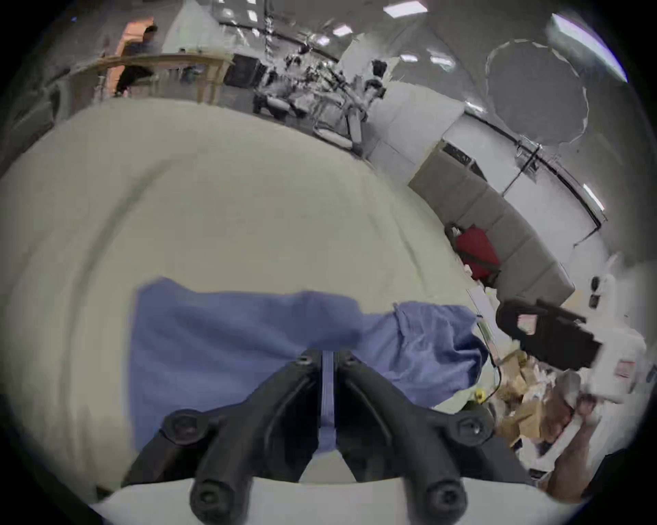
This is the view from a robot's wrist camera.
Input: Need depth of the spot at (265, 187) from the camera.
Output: Roughly 339 mm.
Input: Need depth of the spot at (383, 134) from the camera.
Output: Roughly 2756 mm.
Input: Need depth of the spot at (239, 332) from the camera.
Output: Roughly 156 mm.
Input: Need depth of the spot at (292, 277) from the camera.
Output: Roughly 236 mm.
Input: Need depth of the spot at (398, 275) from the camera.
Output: Roughly 367 mm.
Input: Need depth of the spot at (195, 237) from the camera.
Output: Roughly 197 mm.
